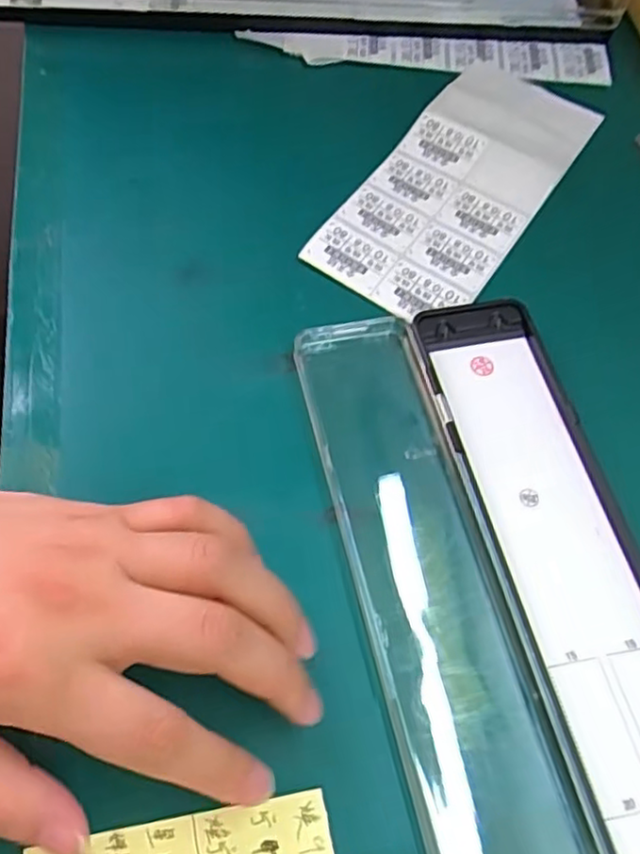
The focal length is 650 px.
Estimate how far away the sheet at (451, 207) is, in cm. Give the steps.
Endpoints: (529, 82), (371, 302)
True span ≈ 14.8 cm
Span in pixels = √((529 − 371)² + (302 − 82)²) = 271 px
Depth = focal length × true span / span in pixels = 650 × 14.8 / 271 = 35.5 cm
